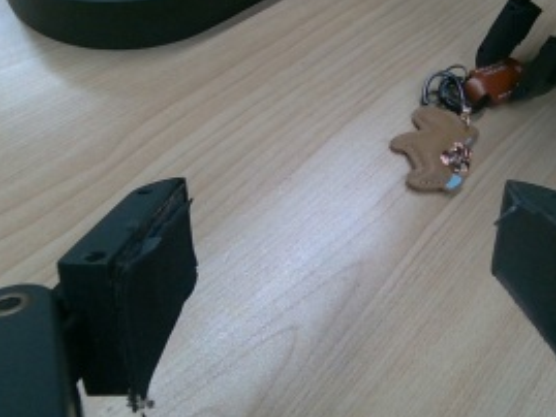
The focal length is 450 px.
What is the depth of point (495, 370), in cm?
17.3
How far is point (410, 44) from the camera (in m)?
0.28
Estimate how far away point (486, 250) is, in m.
0.20
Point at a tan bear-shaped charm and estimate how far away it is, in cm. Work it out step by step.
Pixel: (437, 147)
Edge pixels: (394, 138), (469, 162)
Size in the image = √((469 - 394)² + (162 - 138)²) = 79 px
Real size ≈ 4.0 cm
Depth = focal length · real size / size in the image = 450 · 4.0 / 79 = 22.8 cm
